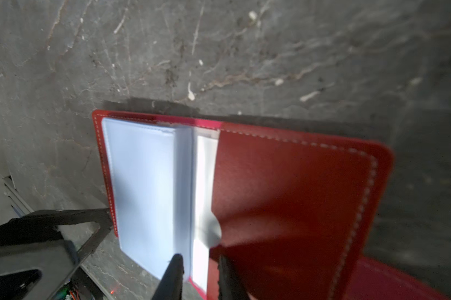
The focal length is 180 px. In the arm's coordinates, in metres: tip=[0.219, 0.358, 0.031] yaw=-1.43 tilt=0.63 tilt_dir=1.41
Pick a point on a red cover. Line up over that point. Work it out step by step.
Red cover: at (298, 187)
Spot straight below the gripper: (209, 250)
Error right in the picture: about 0.038 m
Error up in the picture: about 0.046 m
Picture right, in the arm's axes = (cos(yaw), sin(yaw)) = (cos(-1.43), sin(-1.43)) = (0.140, -0.990)
Picture up, in the arm's axes = (-sin(yaw), cos(yaw)) = (0.990, 0.140)
Move = error right * picture right + error up * picture up = 0.038 * (0.140, -0.990) + 0.046 * (0.990, 0.140) = (0.051, -0.031) m
New position = tip + move = (0.219, 0.358) + (0.051, -0.031) = (0.270, 0.327) m
Length of the move = sqrt(0.051^2 + (-0.031)^2) = 0.060 m
Lined up already (within 0.02 m)? 0.060 >= 0.02, so no
